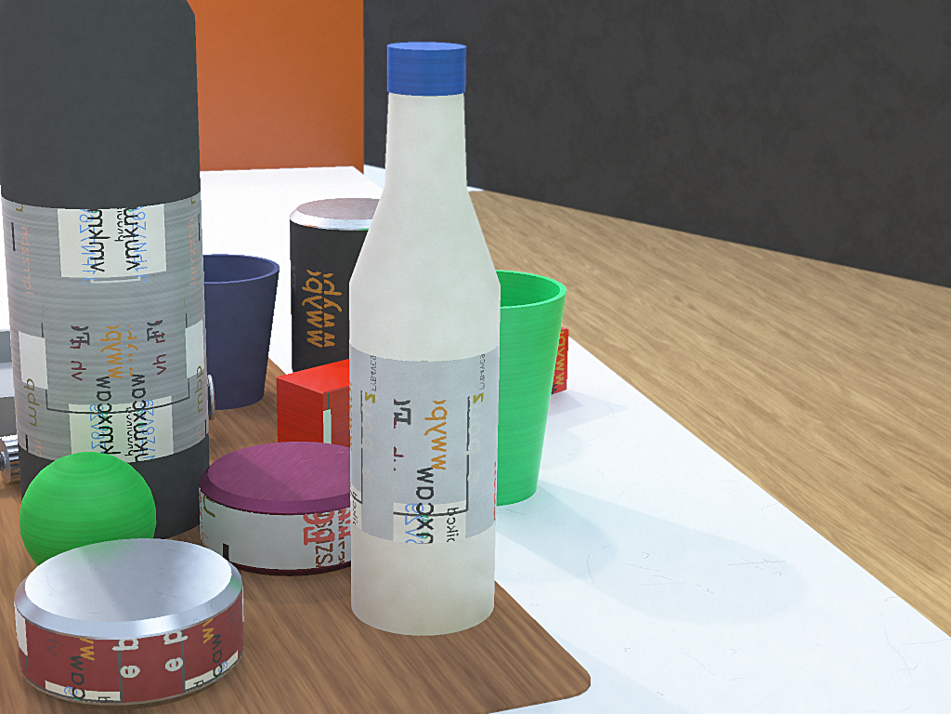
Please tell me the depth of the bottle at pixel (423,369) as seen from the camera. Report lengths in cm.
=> It's about 62.0 cm away.
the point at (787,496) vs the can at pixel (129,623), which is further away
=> I'd go with the point at (787,496).
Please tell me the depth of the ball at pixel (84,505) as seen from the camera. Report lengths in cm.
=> Roughly 66.3 cm.
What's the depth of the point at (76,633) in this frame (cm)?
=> Around 57.8 cm.
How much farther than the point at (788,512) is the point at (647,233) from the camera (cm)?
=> It's 413.8 cm farther away.
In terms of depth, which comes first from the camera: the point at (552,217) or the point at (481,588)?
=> The point at (481,588) sits closer.
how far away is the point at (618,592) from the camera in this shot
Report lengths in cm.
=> The camera is 69.7 cm from the point at (618,592).
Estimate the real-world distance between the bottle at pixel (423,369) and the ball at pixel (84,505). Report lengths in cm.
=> About 15.7 cm.
